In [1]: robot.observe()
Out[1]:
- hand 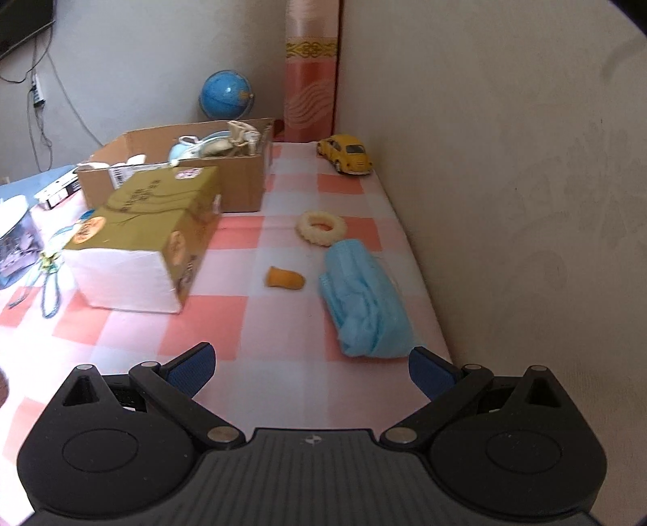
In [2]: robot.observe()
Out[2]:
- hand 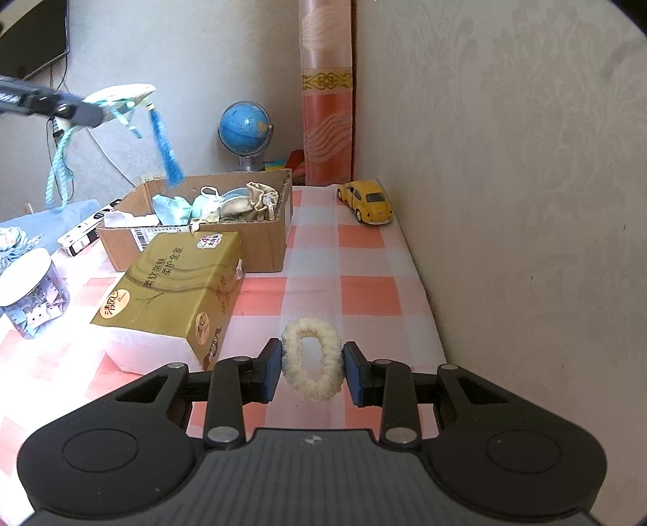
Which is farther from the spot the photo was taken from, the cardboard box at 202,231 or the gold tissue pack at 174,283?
The cardboard box
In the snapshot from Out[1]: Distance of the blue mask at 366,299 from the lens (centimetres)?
17.3 centimeters
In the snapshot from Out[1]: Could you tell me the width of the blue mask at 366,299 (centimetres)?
4.6 centimeters
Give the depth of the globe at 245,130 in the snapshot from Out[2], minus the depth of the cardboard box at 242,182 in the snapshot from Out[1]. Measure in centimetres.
70.2 centimeters
